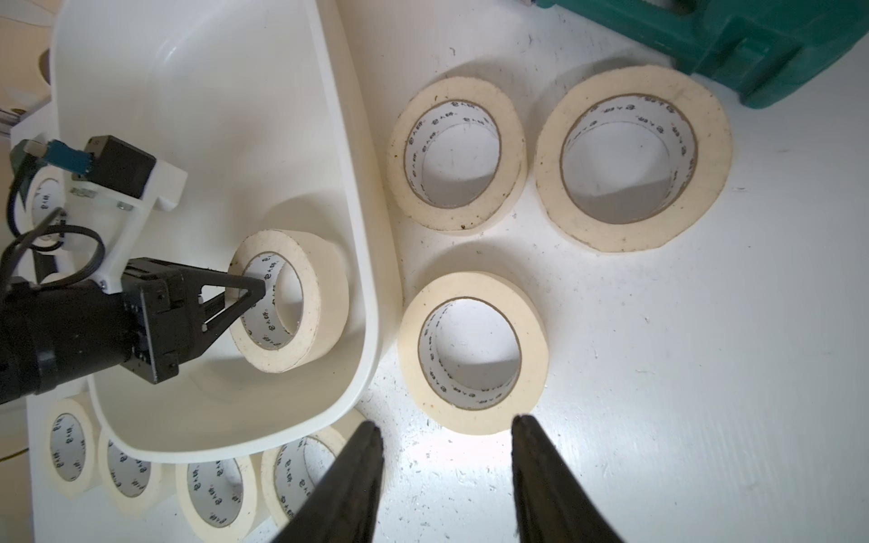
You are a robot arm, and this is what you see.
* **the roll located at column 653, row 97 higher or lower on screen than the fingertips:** Higher
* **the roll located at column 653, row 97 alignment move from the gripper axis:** Right 13.7 cm, then up 9.2 cm
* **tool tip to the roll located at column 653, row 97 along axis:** 16.2 cm
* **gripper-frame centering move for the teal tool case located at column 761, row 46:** Right 18.2 cm, then up 11.6 cm
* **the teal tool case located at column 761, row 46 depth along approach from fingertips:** 14.6 cm
